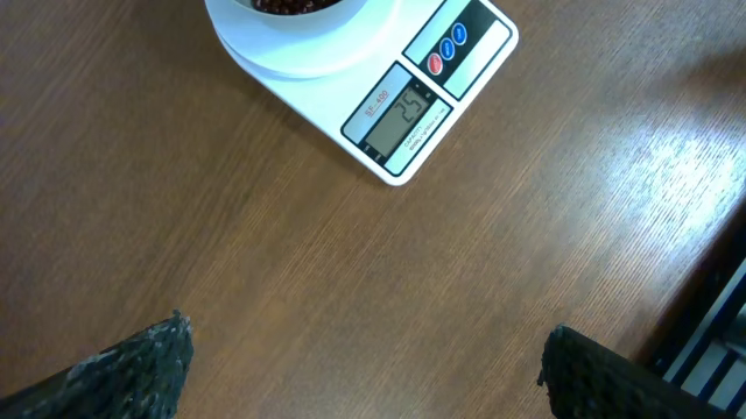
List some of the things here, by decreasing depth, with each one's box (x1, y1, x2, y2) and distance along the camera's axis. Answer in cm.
- white digital kitchen scale: [206, 0, 519, 185], 27.8 cm
- white bowl: [234, 0, 367, 33], 23.5 cm

